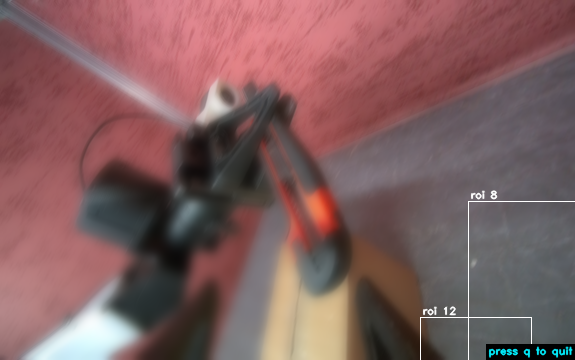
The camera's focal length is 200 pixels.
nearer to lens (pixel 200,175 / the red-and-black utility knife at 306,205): The red-and-black utility knife at 306,205.
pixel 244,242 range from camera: 33 inches.
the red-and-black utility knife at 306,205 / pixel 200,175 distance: 4 inches.
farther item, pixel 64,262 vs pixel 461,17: Pixel 64,262.
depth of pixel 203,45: 19 inches.
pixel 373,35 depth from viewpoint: 14 inches.
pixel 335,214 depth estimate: 4 inches.
